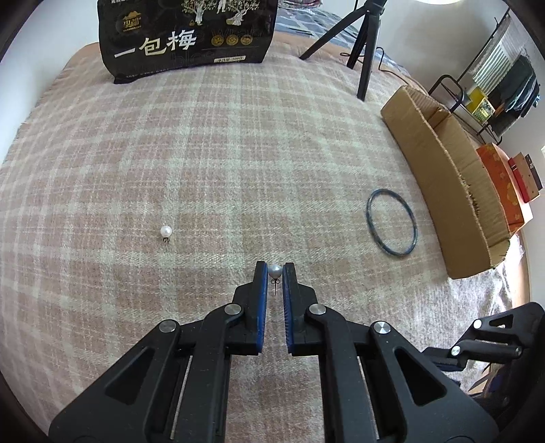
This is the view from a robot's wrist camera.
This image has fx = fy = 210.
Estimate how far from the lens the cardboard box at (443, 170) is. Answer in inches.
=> about 6.7 in
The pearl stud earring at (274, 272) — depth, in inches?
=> about 4.9 in
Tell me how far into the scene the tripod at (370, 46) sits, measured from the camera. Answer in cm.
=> about 22.2 cm
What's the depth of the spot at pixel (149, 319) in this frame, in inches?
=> about 4.3 in
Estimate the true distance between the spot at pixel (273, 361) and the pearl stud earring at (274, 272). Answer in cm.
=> about 6.4 cm
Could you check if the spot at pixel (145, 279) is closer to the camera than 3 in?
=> no
